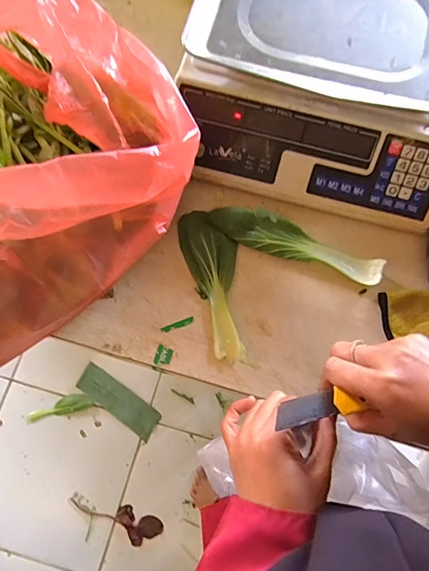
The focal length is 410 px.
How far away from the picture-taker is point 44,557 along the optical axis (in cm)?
104.2

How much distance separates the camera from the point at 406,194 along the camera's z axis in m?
0.494

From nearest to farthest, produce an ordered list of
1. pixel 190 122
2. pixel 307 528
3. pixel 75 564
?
pixel 307 528
pixel 190 122
pixel 75 564

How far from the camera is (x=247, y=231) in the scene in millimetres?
508

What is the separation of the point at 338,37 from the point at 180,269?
13.07 inches

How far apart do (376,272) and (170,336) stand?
10.07 inches

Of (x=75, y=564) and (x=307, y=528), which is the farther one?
(x=75, y=564)

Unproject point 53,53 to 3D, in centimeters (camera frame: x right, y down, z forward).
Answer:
(-14.5, -21.0, 37.3)

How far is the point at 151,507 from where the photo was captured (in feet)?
3.571

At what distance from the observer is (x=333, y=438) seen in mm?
303

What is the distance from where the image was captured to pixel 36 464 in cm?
110.6

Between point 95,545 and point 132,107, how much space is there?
1087 mm

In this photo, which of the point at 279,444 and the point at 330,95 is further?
the point at 330,95

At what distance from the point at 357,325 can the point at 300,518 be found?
0.899 ft

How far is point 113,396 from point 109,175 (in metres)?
0.944

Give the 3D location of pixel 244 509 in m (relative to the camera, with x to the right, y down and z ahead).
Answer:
(0.020, 0.154, 0.284)

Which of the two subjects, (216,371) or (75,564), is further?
(75,564)

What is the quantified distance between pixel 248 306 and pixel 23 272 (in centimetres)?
24.5

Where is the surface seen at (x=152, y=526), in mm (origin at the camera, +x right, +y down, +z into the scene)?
(-162, 627, 1074)

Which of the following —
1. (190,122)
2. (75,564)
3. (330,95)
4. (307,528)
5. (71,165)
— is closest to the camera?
(307,528)

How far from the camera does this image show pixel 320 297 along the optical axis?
49.8 centimetres

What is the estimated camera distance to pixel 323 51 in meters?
0.478

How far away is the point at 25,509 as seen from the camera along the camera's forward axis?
1.074 meters
